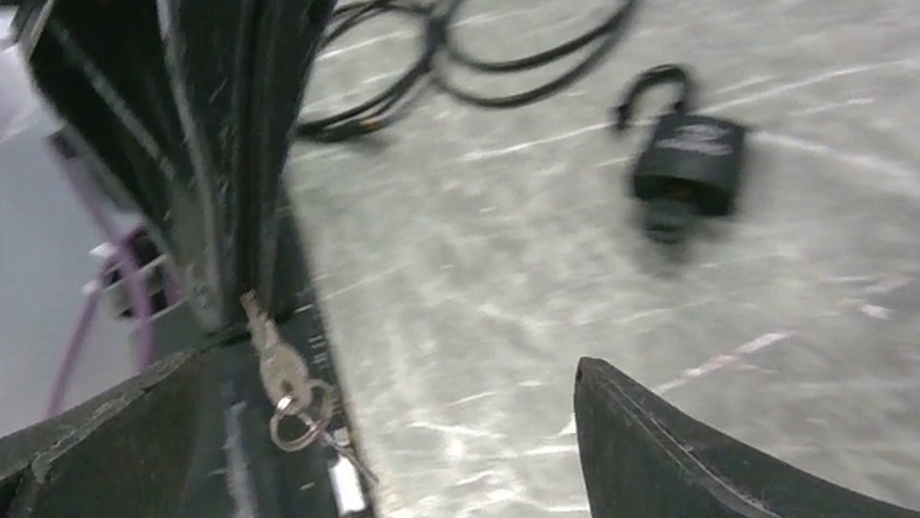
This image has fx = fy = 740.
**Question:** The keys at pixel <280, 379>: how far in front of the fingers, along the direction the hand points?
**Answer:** 0.6 in

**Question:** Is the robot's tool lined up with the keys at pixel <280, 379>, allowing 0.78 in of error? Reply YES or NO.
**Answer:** NO

